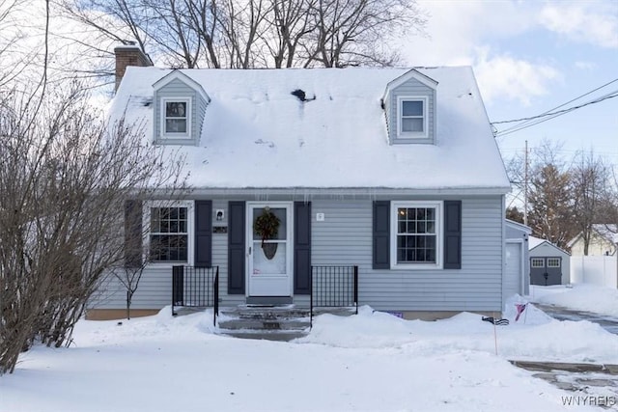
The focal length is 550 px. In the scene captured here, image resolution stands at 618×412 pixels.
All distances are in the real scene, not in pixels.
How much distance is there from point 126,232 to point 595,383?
6.37m

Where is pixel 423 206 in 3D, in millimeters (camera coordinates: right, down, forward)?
(2347, 0, 11367)

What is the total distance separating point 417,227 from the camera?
11.4m

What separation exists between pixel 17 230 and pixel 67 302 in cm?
156

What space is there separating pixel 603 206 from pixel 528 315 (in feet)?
101

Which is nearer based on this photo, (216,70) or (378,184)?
(378,184)

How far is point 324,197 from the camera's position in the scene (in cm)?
1139

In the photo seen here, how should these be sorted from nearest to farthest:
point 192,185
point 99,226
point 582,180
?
point 99,226 → point 192,185 → point 582,180

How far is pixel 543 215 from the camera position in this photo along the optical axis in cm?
4153

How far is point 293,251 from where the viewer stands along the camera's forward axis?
37.6ft

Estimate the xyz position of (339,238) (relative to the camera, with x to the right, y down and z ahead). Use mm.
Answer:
(628, 678, 11445)

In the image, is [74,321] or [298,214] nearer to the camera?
[74,321]

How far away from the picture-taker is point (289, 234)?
11.5 meters

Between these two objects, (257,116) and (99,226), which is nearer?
(99,226)

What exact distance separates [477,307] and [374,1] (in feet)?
55.1

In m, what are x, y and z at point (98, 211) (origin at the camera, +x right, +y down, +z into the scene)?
(-2.53, 0.07, 6.66)

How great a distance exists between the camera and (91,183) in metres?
6.69

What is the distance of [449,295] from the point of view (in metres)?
11.3

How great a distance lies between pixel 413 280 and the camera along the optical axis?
11.4 meters

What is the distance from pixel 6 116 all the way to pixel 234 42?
1844 cm

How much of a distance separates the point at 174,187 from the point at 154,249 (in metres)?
1.39

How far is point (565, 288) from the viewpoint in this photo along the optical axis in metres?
22.7

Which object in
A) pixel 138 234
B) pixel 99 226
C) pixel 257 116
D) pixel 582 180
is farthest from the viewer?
pixel 582 180
